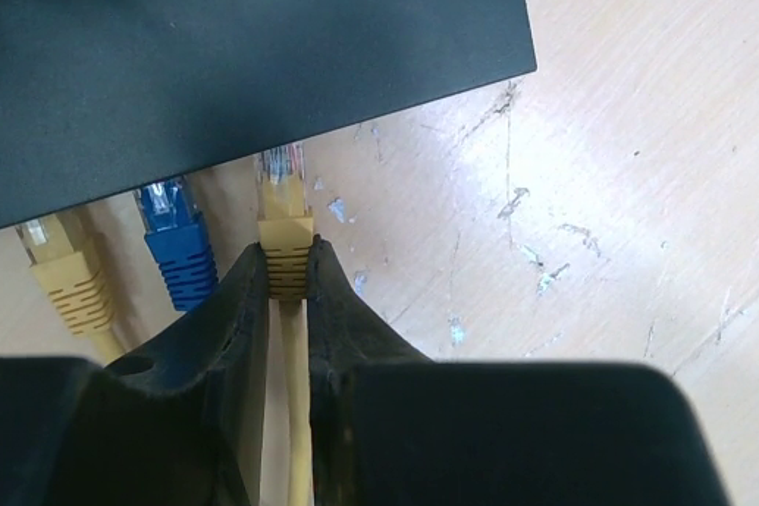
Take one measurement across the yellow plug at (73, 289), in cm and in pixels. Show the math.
Actual size ≈ 1.4 cm
Edges: (50, 298), (106, 278)
Apparent size = √((106 − 50)² + (298 − 278)²) = 59 px
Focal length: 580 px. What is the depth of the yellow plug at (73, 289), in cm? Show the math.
Depth = focal length × actual size / apparent size = 580 × 1.4 / 59 = 13.8 cm
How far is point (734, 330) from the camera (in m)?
0.172
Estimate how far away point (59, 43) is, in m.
0.112
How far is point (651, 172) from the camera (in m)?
0.157
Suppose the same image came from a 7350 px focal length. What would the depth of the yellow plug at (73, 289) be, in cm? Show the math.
Depth = focal length × actual size / apparent size = 7350 × 1.4 / 59 = 174.4 cm
